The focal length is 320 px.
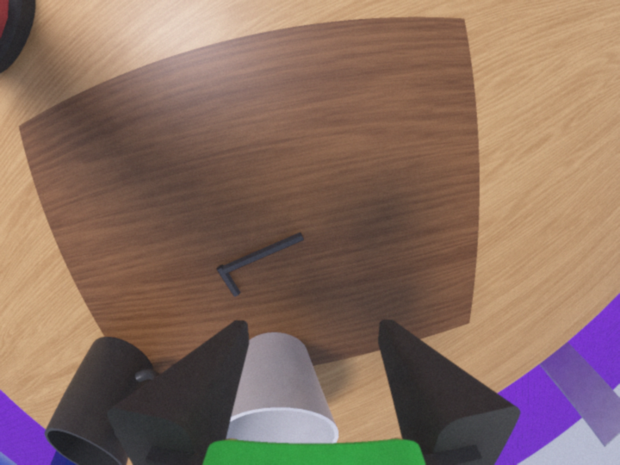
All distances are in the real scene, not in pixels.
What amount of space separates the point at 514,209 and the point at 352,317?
7.13 inches

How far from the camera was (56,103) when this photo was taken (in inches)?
6.87

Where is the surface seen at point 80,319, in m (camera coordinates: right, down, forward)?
(-0.226, 0.085, 0.248)

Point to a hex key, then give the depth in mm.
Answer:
(252, 258), 233 mm

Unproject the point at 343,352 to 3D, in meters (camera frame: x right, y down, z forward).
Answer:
(0.032, 0.115, 0.289)

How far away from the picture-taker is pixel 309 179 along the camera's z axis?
0.22 metres

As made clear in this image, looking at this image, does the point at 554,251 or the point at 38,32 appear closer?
the point at 38,32

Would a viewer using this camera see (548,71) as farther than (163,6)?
Yes

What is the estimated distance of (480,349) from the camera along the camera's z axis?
1.049 feet

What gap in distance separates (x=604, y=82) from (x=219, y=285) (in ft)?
1.46

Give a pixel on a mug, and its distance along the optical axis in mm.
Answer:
[92,400], 186 mm

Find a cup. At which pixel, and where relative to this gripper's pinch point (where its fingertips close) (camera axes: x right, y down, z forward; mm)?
[281, 387], offset (-22, 60, 60)

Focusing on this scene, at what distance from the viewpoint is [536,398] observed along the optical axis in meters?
1.90

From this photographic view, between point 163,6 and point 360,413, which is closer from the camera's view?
point 163,6

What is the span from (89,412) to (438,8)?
0.41m

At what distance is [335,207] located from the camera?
232 mm

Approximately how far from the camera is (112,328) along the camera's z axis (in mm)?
253

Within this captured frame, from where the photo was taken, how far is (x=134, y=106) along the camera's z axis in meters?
0.19

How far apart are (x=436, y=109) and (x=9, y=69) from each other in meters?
0.35

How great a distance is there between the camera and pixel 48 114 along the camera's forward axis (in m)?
0.17
